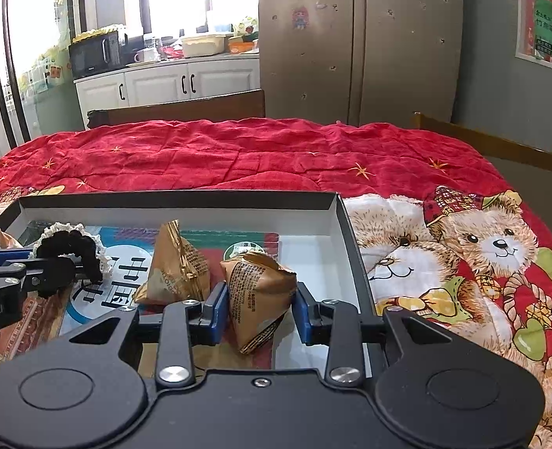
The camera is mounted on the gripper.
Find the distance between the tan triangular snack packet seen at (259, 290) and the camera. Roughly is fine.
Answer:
13 cm
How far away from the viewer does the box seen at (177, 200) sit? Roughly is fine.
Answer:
22 cm
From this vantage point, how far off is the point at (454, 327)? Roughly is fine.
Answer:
16 cm
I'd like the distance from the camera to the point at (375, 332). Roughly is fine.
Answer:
9 cm
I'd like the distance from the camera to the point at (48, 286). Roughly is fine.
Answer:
13 cm
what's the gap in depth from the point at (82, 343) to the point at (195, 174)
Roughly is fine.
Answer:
25 cm
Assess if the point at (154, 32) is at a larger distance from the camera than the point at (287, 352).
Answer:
yes
